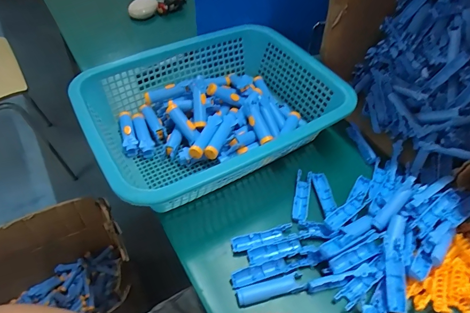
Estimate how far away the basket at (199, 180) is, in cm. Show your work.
Opposite edges: (111, 189), (349, 85)
Real span ~ 38.9 cm
Span in pixels = sqrt((349 - 111)**2 + (189 - 85)**2) = 260 px
Focal length ~ 330 px
Distance from the camera = focal length * real span / span in pixels = 330 * 38.9 / 260 = 49.4 cm
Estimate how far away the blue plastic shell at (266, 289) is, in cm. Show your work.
Opposite edges: (237, 304), (304, 284)
Real span ~ 7.7 cm
Span in pixels = sqrt((304 - 237)**2 + (304 - 284)**2) = 70 px
Distance from the camera = focal length * real span / span in pixels = 330 * 7.7 / 70 = 36.3 cm
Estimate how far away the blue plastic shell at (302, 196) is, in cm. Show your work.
Opposite edges: (301, 170), (295, 222)
Real span ~ 7.1 cm
Span in pixels = sqrt((301 - 295)**2 + (222 - 170)**2) = 52 px
Distance from the camera = focal length * real span / span in pixels = 330 * 7.1 / 52 = 45.1 cm
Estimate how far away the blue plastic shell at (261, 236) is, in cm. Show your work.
Opposite edges: (230, 243), (292, 226)
Real span ~ 7.9 cm
Span in pixels = sqrt((292 - 230)**2 + (243 - 226)**2) = 64 px
Distance from the camera = focal length * real span / span in pixels = 330 * 7.9 / 64 = 40.7 cm
